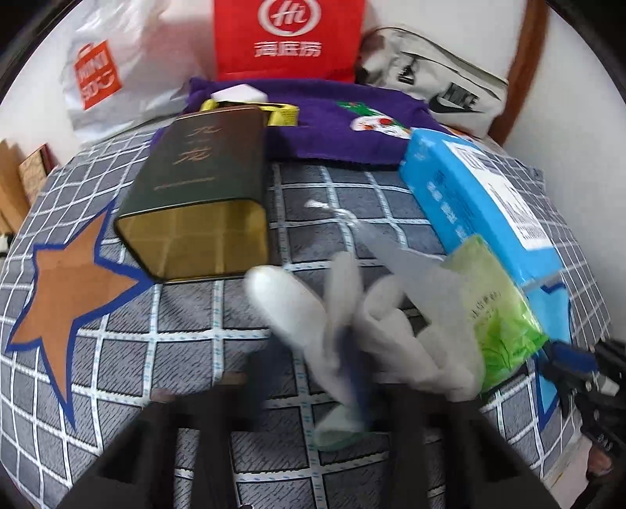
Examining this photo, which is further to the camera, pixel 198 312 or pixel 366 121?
pixel 366 121

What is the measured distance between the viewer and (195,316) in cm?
12.4

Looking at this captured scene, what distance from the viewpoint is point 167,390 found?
9.9 cm

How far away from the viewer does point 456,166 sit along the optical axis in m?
0.140

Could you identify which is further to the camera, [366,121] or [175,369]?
[366,121]

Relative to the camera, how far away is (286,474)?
85mm

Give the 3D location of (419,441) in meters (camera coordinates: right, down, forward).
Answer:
(0.031, 0.047, 0.049)

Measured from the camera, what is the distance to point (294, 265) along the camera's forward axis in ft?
0.486

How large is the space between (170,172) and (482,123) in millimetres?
554

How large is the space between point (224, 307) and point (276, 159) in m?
0.141

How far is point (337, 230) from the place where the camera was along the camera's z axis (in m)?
0.167

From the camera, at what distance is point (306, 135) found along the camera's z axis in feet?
0.594

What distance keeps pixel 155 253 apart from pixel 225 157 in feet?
0.204

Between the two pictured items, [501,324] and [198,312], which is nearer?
[501,324]

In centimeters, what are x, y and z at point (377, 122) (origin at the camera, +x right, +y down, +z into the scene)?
(8.4, -18.4, 24.7)

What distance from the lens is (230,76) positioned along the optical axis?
0.892ft

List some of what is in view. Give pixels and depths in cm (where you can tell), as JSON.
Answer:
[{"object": "green wet-wipe pack", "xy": [497, 313], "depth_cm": 9.1}, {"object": "purple towel", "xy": [352, 129]}, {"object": "crumpled white tissue", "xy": [309, 309], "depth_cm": 10.3}, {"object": "checked bedcover", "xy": [321, 196], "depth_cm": 18.4}, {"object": "red paper bag", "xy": [288, 39]}, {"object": "white plastic bag", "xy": [102, 71]}]

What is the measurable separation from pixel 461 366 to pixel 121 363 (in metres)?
0.176
